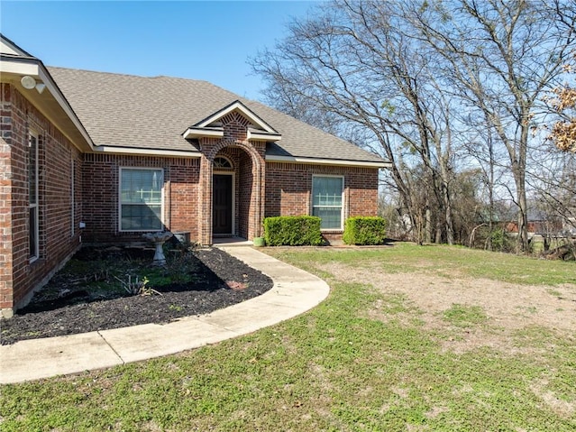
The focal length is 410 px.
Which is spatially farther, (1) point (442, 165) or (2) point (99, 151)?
(1) point (442, 165)

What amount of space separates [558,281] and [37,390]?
9439 millimetres

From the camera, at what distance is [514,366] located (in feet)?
13.0

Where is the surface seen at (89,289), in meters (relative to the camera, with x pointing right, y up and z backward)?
(-3.09, -1.15, -6.38)

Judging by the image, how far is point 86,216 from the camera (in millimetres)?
11678

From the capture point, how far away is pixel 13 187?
476 centimetres

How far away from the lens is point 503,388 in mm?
3506

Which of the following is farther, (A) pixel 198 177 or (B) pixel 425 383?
(A) pixel 198 177

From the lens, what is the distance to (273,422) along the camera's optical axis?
2871mm

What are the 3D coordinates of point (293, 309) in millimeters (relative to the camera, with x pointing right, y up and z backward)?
(75, -1294, -5660)

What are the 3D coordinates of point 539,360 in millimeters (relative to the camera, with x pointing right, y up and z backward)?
(2562, -1469, -4173)

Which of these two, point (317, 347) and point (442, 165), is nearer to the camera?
point (317, 347)

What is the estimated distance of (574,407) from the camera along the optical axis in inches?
128

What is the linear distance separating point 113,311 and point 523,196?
61.4 feet

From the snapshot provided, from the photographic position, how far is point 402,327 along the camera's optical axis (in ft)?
16.6

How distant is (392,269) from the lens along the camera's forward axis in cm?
963

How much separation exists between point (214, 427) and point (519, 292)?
663 centimetres

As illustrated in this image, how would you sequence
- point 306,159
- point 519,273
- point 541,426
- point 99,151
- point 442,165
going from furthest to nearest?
1. point 442,165
2. point 306,159
3. point 99,151
4. point 519,273
5. point 541,426

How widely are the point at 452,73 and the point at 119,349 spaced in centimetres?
1990

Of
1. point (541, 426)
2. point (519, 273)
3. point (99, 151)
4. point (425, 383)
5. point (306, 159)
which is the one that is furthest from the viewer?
point (306, 159)

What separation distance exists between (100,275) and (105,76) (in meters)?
11.3

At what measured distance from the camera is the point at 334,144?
1556 cm

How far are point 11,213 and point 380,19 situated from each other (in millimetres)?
18976
